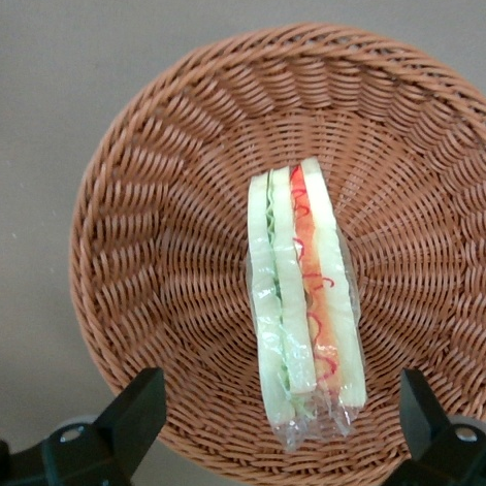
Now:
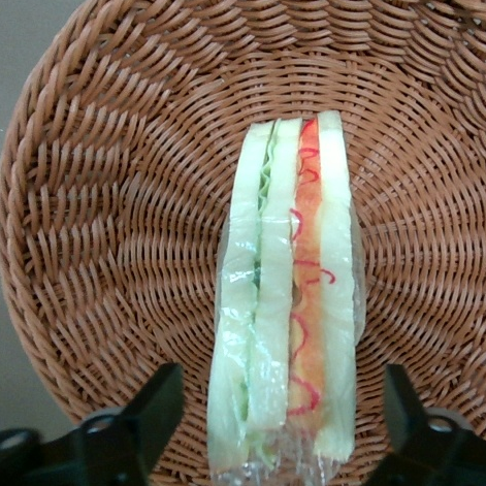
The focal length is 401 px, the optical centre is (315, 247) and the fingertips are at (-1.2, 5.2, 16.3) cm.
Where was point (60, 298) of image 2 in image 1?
[125, 336]
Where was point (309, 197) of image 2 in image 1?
[305, 227]
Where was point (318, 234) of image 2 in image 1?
[316, 253]
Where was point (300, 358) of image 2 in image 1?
[319, 341]
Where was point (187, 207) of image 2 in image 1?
[211, 248]
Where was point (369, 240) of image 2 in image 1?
[357, 249]
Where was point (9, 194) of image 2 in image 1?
[80, 262]
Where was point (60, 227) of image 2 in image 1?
[117, 281]
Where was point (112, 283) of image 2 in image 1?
[160, 318]
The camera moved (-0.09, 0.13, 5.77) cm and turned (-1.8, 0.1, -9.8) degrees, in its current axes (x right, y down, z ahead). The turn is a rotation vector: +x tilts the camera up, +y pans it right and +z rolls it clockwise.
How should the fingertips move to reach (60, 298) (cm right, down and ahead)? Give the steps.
In image 1: (125, 336)
Lens distortion: small
With the camera's turn undone = (125, 336) rotated by (1.8, -0.1, 9.8) degrees = (114, 290)
Parallax in x = 114 − 60 = 54 px
Pixels from centre = 114 − 315 = -201 px
Depth = (focal length × move right − pixels from centre × move ahead) ÷ parallax = (401 × (-0.09) − (-201) × 5.77) ÷ 54 = (-36.09 − (-1159.77)) ÷ 54 = 1123.68 ÷ 54 = 20.8 cm
Right of the camera = (x − centre x) × depth ÷ focal length = (60 − 315) × 20.8 ÷ 401 = -13.2 cm
Down from the camera = (y − centre y) × depth ÷ focal length = (298 − 247) × 20.8 ÷ 401 = 2.6 cm
From the fingertips = (right, down, depth) − fingertips = (-13.2, 2.6, 20.8) − (-1.2, 5.2, 16.3) = (-12.0, -2.6, 4.5) cm
Between the fingers? no
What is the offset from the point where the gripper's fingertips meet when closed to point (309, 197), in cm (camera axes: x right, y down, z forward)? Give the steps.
In image 1: (305, 227)
Lens distortion: small
With the camera's turn undone = (305, 227) rotated by (1.8, -0.1, 9.8) degrees = (309, 213)
Parallax in y = 213 − 197 = 16 px
Pixels from centre = 213 − 247 = -34 px
Depth = (focal length × move down − pixels from centre × move ahead) ÷ parallax = (401 × 0.13 − (-34) × 5.77) ÷ 16 = (52.13 − (-196.18)) ÷ 16 = 248.31 ÷ 16 = 15.5 cm
Right of the camera = (x − centre x) × depth ÷ focal length = (309 − 315) × 15.5 ÷ 401 = -0.2 cm
Down from the camera = (y − centre y) × depth ÷ focal length = (197 − 247) × 15.5 ÷ 401 = -1.9 cm
From the fingertips = (right, down, depth) − fingertips = (-0.2, -1.9, 15.5) − (-1.2, 5.2, 16.3) = (1.0, -7.1, -0.8) cm
Between the fingers? no
